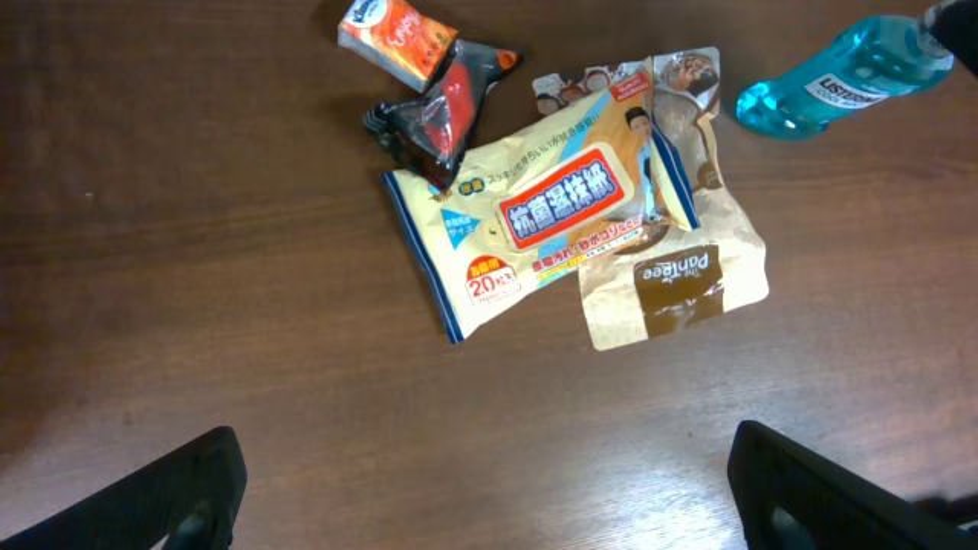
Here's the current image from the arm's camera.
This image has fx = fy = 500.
- To slide the packet located at (402, 40) away from the blue mouthwash bottle located at (884, 61), which way should I push it, right or left, from the camera's view?
Options: right | left
- left
- Which side edge of the image does the packet located at (402, 40) fail to be nearer to than the blue mouthwash bottle located at (884, 61), left or right?
Options: left | right
- right
